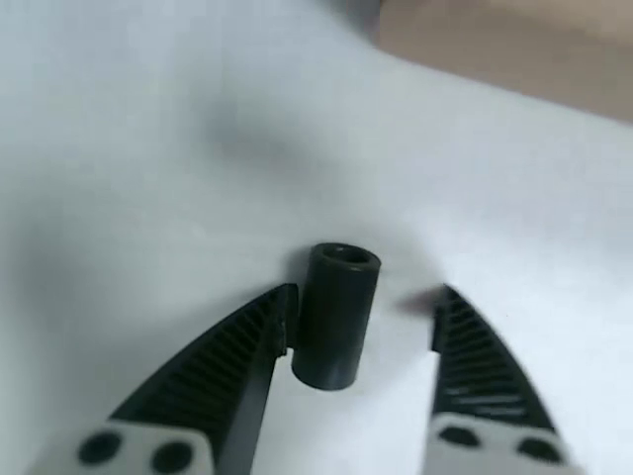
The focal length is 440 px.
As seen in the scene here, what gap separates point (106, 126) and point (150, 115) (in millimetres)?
12

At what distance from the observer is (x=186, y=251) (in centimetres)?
12.6

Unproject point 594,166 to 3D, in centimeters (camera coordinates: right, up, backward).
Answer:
(7.0, 1.8, -11.6)

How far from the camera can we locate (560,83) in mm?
104

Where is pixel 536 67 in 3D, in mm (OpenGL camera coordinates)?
(48, 39, -102)

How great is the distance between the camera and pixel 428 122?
0.11 m

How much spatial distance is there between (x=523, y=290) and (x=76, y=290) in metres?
0.13

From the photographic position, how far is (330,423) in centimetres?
14.6

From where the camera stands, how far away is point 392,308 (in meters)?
0.13

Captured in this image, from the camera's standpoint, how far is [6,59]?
110 millimetres

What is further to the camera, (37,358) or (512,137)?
(37,358)

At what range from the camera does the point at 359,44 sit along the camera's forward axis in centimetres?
10.9

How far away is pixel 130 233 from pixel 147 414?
0.06 m

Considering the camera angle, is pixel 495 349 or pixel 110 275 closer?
pixel 495 349

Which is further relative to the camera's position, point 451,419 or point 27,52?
point 27,52

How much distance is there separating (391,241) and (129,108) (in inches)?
3.03

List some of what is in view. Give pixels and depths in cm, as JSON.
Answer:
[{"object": "black sleeve", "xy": [336, 316], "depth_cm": 12.2}]

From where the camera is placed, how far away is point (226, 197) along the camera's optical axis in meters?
0.12
